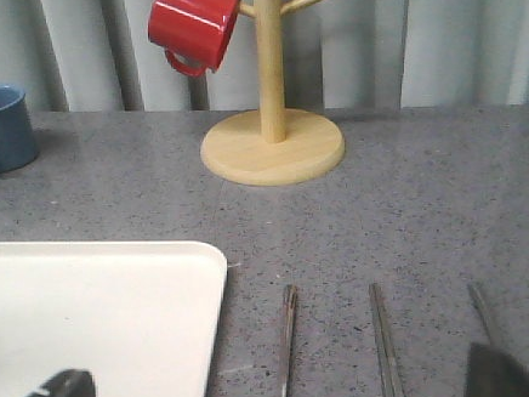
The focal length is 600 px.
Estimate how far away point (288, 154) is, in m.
0.585
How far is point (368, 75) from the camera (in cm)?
68.1
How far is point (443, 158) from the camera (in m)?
0.590
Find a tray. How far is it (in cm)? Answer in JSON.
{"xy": [126, 312], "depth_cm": 43.3}
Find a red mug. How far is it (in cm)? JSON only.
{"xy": [194, 12], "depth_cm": 51.4}
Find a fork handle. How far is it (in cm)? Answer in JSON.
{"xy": [291, 294], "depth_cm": 44.1}
